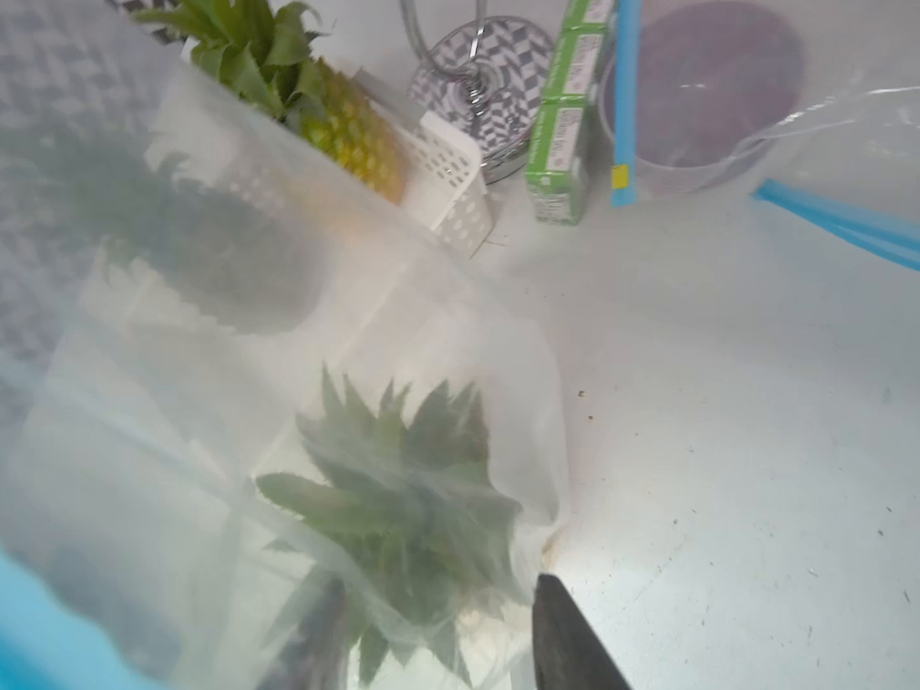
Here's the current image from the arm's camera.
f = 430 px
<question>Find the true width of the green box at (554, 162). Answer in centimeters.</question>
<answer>3.6 centimeters</answer>
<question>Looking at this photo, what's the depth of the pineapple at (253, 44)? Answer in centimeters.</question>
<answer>25.5 centimeters</answer>
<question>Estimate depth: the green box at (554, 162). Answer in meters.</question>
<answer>0.295 meters</answer>
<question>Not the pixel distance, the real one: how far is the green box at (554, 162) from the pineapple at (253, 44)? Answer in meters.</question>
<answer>0.201 meters</answer>
